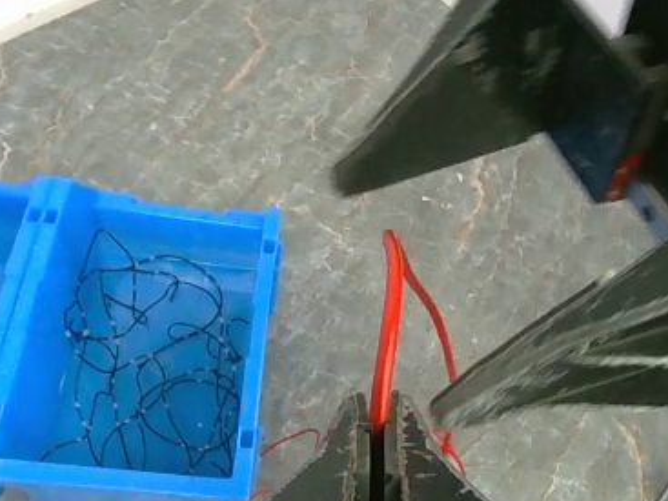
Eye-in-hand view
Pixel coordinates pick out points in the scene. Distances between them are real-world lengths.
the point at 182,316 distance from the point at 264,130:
8.4 in
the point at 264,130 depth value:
27.2 in
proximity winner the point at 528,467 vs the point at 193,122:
the point at 528,467
